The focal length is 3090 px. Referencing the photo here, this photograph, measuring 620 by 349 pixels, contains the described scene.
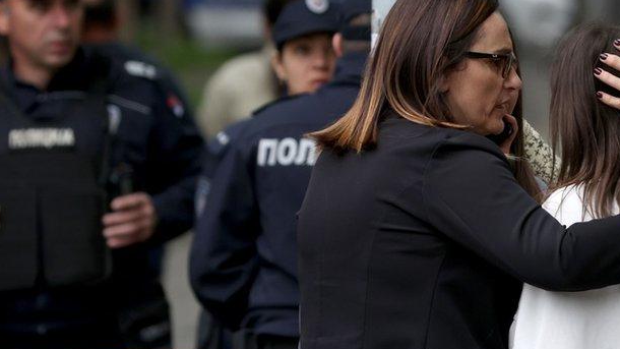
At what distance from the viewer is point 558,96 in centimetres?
673

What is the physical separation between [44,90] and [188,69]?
925 inches

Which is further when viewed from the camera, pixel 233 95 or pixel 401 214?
pixel 233 95

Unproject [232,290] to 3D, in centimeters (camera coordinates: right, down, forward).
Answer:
(-25, 37, 984)

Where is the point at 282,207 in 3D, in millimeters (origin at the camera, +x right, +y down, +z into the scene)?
(-87, 101, 9596)

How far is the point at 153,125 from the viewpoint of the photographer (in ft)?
37.7

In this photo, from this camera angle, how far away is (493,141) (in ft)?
23.1

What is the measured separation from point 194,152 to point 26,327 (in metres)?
1.46

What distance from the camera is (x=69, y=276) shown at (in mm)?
10689

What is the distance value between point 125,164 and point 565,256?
17.0 feet

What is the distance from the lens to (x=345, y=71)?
9.69m

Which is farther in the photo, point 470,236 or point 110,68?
point 110,68

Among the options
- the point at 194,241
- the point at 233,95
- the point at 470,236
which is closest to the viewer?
the point at 470,236

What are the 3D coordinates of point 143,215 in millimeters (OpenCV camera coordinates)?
(-595, 145, 11077)

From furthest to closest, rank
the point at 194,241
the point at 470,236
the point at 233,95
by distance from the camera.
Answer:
the point at 233,95, the point at 194,241, the point at 470,236

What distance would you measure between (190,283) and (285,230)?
60 centimetres

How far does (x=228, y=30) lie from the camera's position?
38.8 m

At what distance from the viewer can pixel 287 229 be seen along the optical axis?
9.57 metres

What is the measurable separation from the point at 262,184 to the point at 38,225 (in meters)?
1.33

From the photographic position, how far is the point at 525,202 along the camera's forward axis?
6.26 meters

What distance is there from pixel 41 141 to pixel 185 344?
25.0ft

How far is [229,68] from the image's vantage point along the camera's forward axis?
55.4ft

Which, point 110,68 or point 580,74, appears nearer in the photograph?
point 580,74
